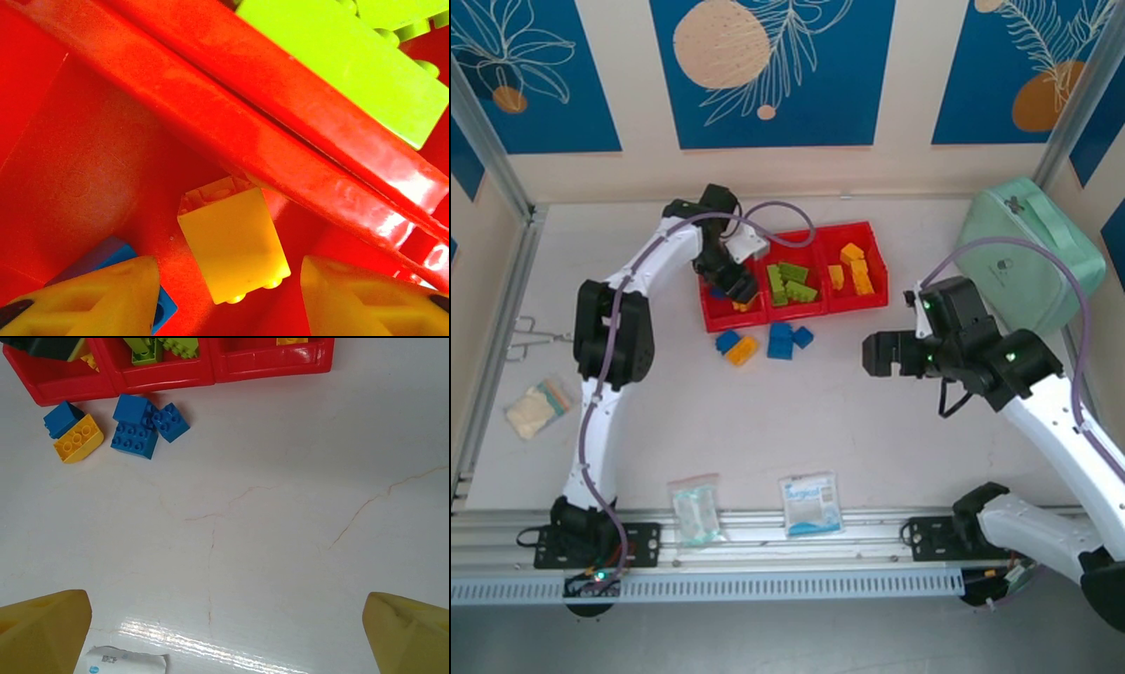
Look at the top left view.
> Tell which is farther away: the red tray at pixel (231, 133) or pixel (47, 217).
I think pixel (47, 217).
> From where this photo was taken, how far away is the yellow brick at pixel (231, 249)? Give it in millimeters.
The depth is 100 millimeters.
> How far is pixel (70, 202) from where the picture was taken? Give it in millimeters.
The camera is 124 millimeters from pixel (70, 202).
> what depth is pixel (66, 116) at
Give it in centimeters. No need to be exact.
It's roughly 12 centimeters from the lens.
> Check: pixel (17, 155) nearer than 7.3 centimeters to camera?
no
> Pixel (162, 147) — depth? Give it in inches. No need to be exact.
5 inches or so.
